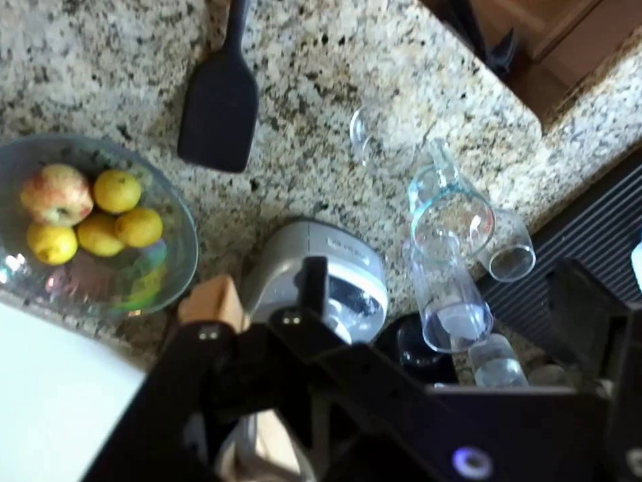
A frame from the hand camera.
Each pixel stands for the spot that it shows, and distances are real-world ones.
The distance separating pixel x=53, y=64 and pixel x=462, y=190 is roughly 21.2 in.
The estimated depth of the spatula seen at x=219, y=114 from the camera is 25.8 in.
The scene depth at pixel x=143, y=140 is 27.4 in.
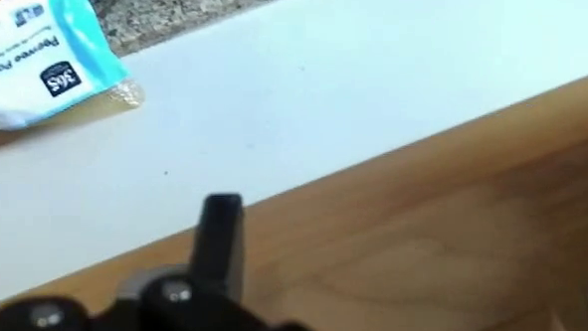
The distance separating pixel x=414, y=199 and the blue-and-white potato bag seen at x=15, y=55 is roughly 18.8 in.
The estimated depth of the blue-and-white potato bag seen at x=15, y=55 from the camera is 23.1 in.
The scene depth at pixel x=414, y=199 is 7.6 in.
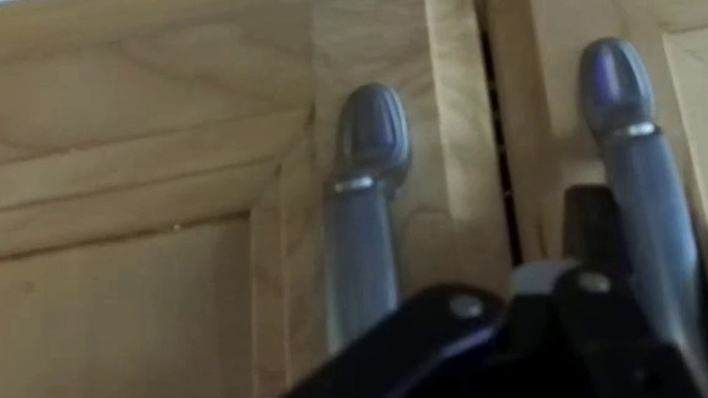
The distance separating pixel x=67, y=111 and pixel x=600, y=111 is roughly 4.9 in.
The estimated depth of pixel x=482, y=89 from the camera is 7.8 in.
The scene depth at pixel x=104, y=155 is 8.6 in.
